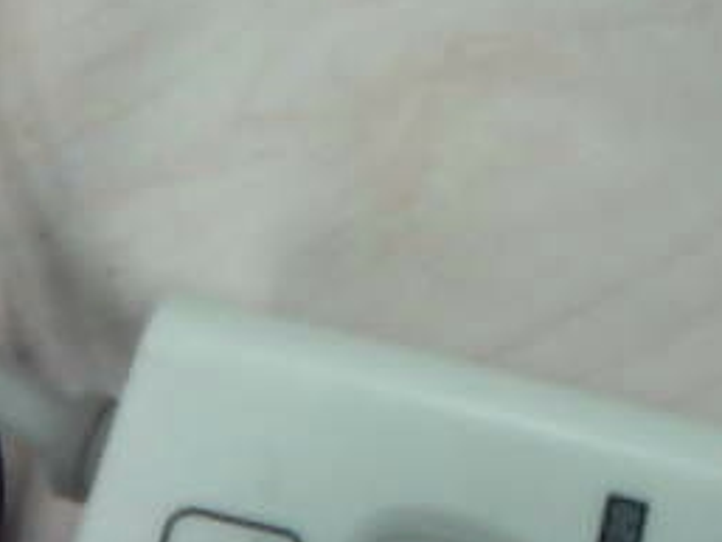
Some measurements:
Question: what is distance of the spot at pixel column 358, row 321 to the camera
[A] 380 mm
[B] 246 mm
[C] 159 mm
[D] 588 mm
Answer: C

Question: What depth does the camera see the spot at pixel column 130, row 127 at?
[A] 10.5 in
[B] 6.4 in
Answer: B

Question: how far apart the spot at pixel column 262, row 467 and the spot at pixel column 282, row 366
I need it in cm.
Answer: 0.9 cm

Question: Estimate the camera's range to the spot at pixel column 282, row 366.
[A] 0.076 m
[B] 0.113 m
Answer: B

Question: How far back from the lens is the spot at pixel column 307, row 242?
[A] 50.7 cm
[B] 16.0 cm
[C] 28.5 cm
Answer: B

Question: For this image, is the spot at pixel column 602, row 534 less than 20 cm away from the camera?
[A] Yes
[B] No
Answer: A

